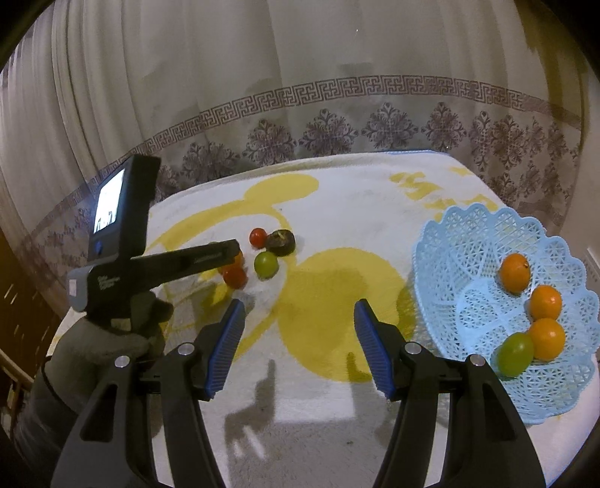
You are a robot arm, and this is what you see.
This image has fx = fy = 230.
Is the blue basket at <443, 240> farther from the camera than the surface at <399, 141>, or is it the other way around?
surface at <399, 141>

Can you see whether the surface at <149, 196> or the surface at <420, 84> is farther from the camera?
surface at <420, 84>

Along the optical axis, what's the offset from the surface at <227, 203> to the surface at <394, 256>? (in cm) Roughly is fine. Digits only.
-19

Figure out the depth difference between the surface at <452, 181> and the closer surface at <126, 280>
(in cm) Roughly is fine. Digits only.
20

